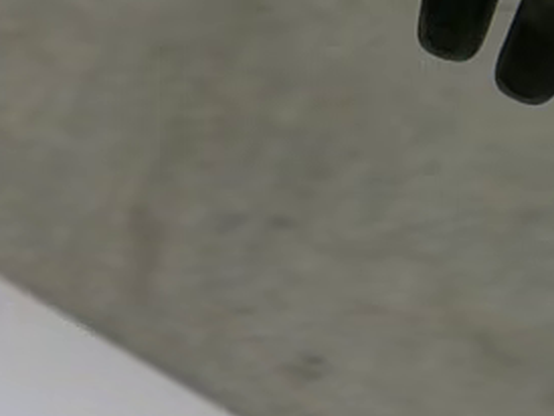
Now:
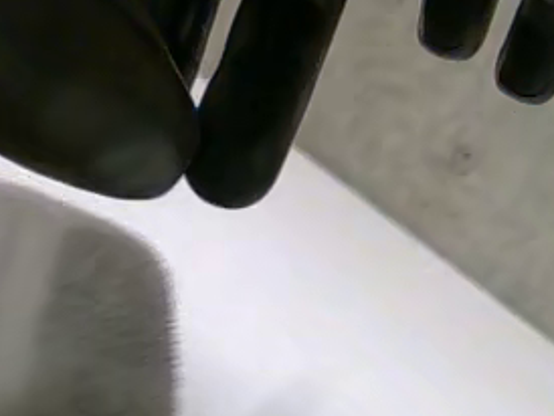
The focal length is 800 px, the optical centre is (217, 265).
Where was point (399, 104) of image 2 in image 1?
[246, 319]
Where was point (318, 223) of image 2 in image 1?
out of view
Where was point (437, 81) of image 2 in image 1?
[277, 296]
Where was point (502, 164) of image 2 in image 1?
[348, 366]
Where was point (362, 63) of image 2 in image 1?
[207, 284]
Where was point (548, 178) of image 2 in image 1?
[391, 375]
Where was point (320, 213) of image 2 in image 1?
out of view
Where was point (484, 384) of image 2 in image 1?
out of view
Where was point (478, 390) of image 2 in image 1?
out of view
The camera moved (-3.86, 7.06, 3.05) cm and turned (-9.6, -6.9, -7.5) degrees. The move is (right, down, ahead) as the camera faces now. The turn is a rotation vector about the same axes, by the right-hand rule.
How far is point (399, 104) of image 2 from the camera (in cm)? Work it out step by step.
Same point in image 1: (246, 319)
Lens distortion: small
Corrected for the turn = (246, 319) rotated by (9.6, 6.9, 7.5) degrees = (345, 194)
Disparity in y = 194 - 104 = 90 px
Pixels from centre = 194 - 265 = -71 px
Depth = (focal length * move down - pixels from centre * move ahead) / disparity = (800 * 7.06 - (-71) * 3.05) / 90 = (5648 - (-216.55)) / 90 = 5864.55 / 90 = 65.2 cm
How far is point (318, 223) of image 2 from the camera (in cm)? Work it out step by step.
Same point in image 1: out of view, so can't triangulate
Estimated depth: about 58.6 cm
